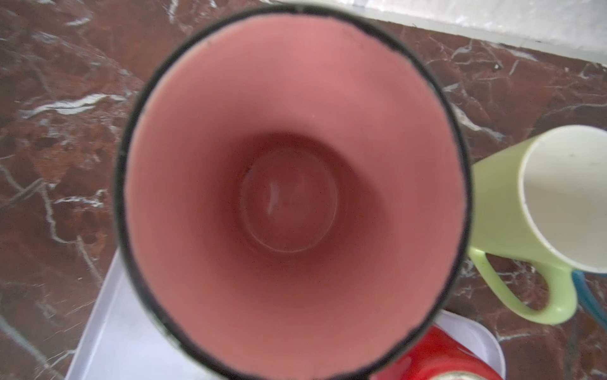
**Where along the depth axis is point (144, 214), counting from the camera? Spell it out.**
fifty-three millimetres

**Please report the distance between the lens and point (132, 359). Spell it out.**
two hundred eleven millimetres

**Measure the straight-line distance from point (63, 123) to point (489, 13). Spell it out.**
five hundred thirty-seven millimetres

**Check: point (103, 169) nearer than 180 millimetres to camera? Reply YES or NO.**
NO

